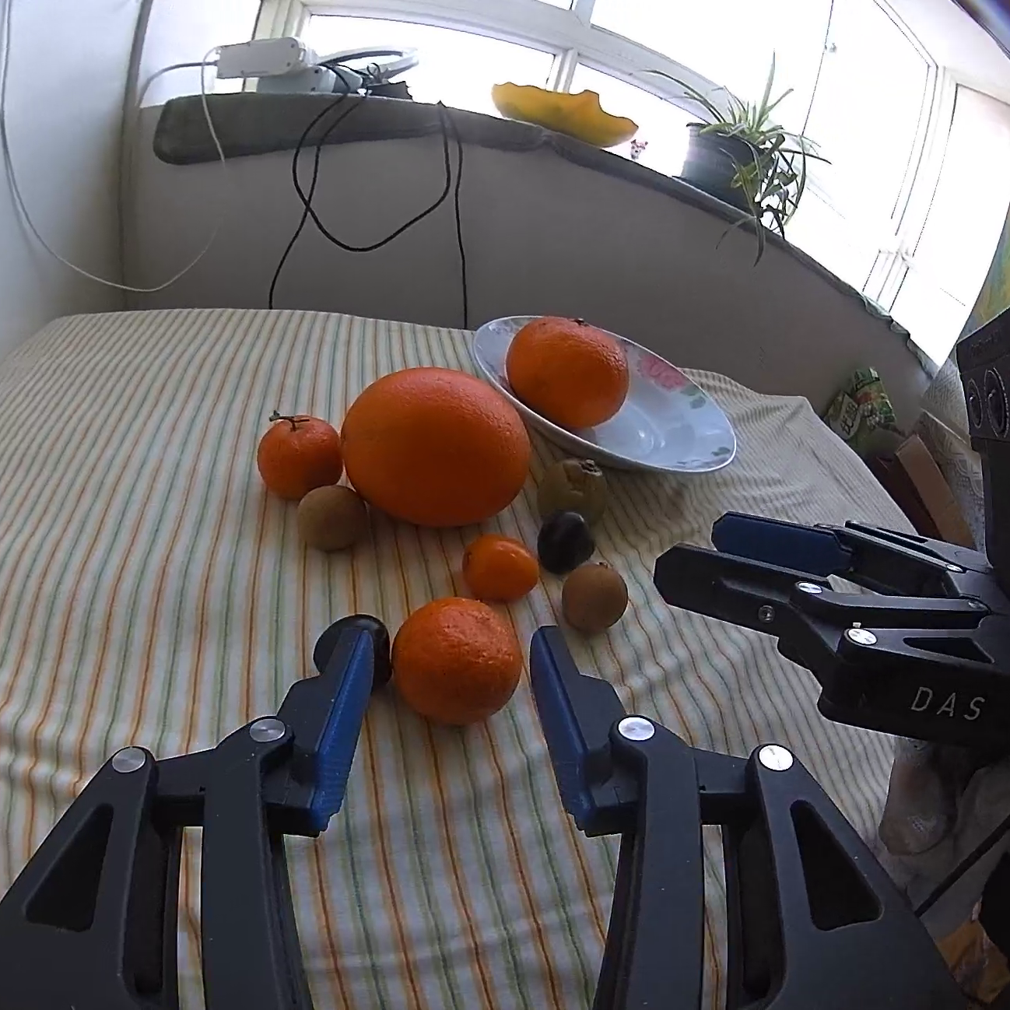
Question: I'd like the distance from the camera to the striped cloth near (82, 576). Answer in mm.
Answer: Maybe 143 millimeters.

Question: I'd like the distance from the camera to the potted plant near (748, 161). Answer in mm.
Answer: Maybe 376 millimeters.

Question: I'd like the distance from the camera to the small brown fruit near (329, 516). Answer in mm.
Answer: Maybe 173 millimeters.

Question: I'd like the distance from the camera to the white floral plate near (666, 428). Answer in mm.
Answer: Maybe 296 millimeters.

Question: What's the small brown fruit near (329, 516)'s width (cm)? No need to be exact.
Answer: 3 centimeters, roughly.

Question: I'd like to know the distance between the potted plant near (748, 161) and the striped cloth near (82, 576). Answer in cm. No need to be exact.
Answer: Best guess: 72 centimeters.

